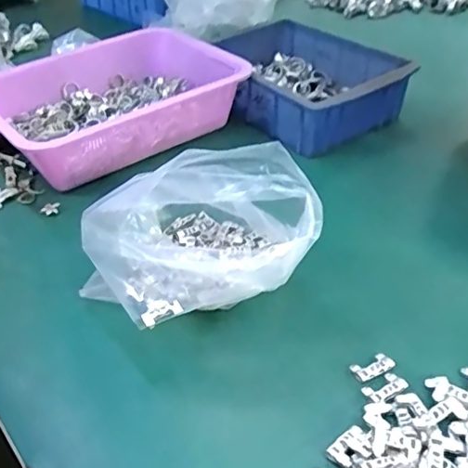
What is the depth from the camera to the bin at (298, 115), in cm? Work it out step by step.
Edges: (215, 44), (402, 105)
Physical size across the view ≈ 26.0 cm
Size in the image = √((402 − 215)² + (105 − 44)²) = 197 px
Focal length ≈ 520 px
Distance = focal length × physical size ÷ size in the image = 520 × 26.0 ÷ 197 = 68.6 cm
